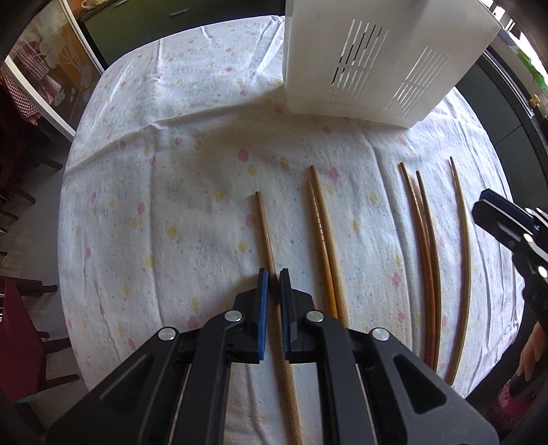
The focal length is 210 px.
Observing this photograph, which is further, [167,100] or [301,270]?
[167,100]

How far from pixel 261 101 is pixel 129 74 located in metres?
0.203

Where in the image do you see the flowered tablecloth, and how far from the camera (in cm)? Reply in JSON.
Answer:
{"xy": [164, 191], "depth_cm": 13.9}

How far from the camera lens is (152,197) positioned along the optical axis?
0.452ft

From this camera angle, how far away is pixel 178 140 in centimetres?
14.9

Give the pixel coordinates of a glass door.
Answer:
(51, 78)

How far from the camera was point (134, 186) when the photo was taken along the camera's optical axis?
0.457 ft

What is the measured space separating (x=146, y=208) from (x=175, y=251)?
0.042 metres

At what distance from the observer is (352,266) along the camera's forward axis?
132mm

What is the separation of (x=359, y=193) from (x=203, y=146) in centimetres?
12.2

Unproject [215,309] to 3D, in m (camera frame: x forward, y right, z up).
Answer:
(0.123, -0.036, -0.054)

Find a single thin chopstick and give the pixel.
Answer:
[464, 256]

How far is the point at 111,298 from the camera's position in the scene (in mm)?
119

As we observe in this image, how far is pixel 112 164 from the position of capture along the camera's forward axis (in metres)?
0.144

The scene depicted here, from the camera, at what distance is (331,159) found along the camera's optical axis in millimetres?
148

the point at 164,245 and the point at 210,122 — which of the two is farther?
the point at 210,122

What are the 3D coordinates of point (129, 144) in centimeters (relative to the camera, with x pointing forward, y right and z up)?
(14.8, -12.8, 7.2)

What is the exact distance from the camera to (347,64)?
0.100 meters

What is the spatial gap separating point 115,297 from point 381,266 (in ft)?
0.644
